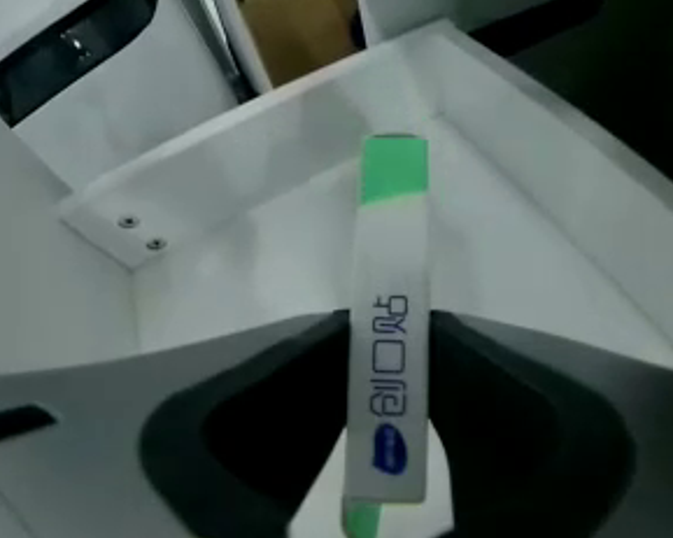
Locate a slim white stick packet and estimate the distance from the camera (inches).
(x=390, y=310), 4.3 inches
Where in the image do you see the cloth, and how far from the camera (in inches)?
cloth not visible
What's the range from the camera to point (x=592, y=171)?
about 6.0 inches
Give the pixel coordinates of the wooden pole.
wooden pole not visible
